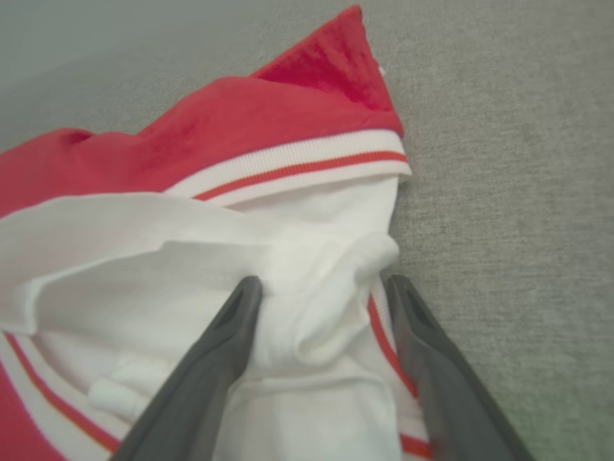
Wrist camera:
Work out how much farther the surface at (230, 31) lies from the camera than the surface at (303, 435) does. A rough figure will do.
Just about 17 centimeters.
What's the distance from my viewpoint to the surface at (155, 374)? A rough figure will do.
Somewhere near 9 centimeters.
What depth would a depth sensor at the camera report for the surface at (173, 260)? A rough figure will do.
About 10 centimeters from the camera.
What is the distance between the camera and the surface at (124, 336)? A rough figure will do.
10 centimeters, roughly.
